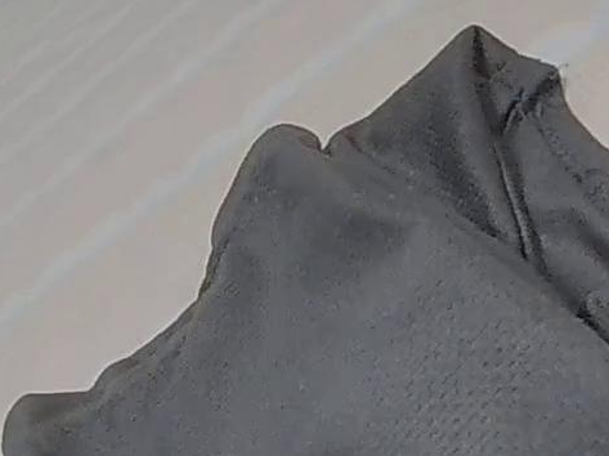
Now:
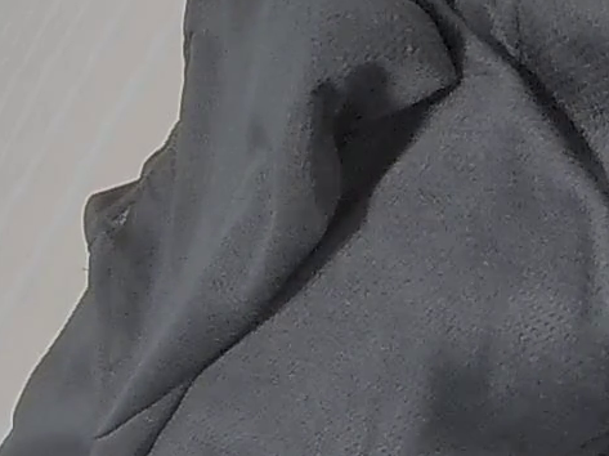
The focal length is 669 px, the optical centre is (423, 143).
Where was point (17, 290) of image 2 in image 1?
out of view
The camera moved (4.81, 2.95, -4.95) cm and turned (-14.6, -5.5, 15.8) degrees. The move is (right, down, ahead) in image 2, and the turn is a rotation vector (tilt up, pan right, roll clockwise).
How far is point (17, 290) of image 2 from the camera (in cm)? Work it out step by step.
Same point in image 1: out of view, so can't triangulate
Estimated depth: about 35.9 cm
